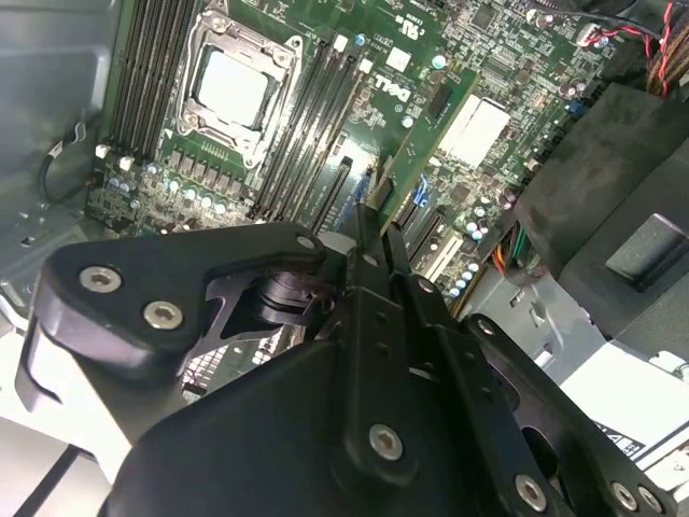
object width the processor socket seen at [240, 78] (m) ... 0.076
